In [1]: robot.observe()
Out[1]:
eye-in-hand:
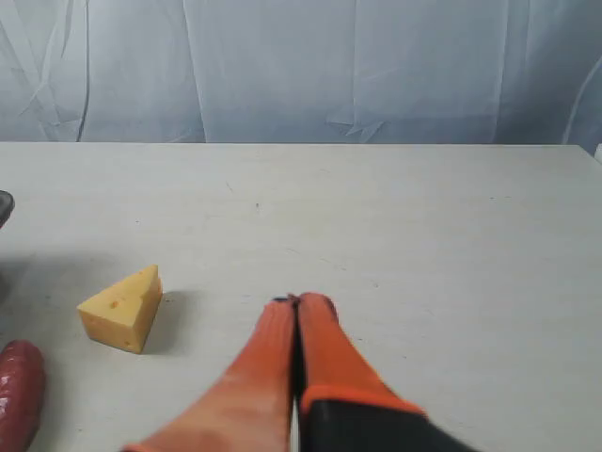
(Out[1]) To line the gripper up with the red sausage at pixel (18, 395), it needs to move 17.6 centimeters left.
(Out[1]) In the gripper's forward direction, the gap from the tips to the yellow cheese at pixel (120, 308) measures 20.3 centimeters.
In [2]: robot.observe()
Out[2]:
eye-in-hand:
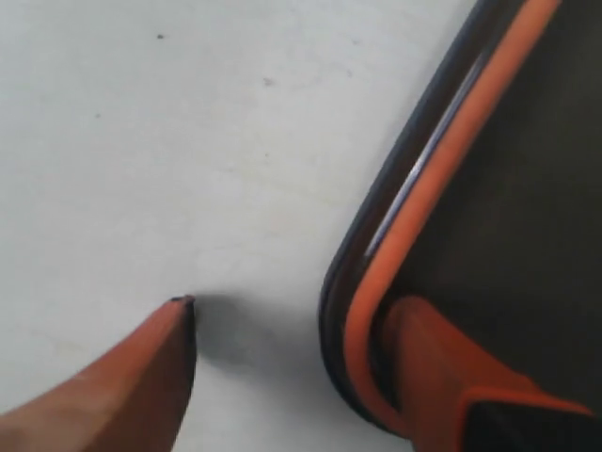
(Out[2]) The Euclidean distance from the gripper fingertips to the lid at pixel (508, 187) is 6.6 centimeters.
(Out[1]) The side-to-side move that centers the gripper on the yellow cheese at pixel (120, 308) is 13.2 centimeters left.
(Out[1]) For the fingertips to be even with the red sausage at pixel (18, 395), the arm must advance 13.5 centimeters.
